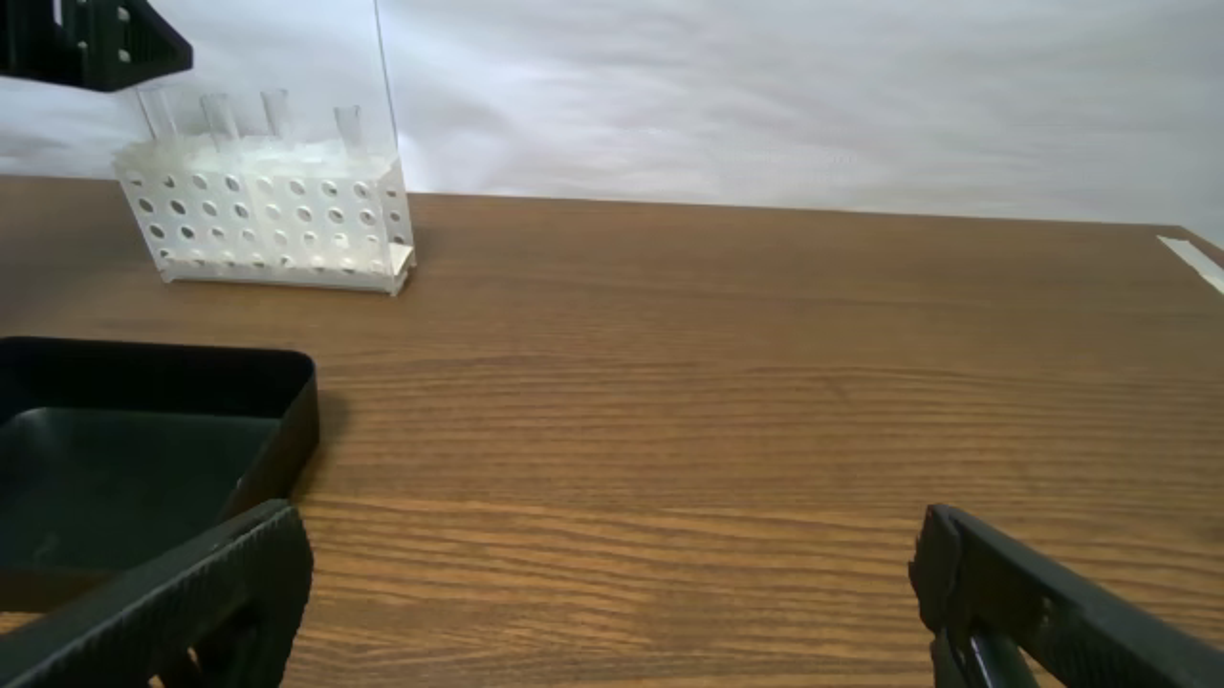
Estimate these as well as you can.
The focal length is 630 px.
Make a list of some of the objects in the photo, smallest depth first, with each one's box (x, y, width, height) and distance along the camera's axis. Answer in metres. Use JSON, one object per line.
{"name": "black plastic tray", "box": [0, 338, 319, 274], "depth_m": 0.311}
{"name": "white perforated rack", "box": [115, 92, 300, 202], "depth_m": 0.425}
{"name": "clear glass test tube", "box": [262, 88, 33, 57], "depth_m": 0.559}
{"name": "clear glass test tube", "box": [335, 105, 30, 52], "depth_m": 0.569}

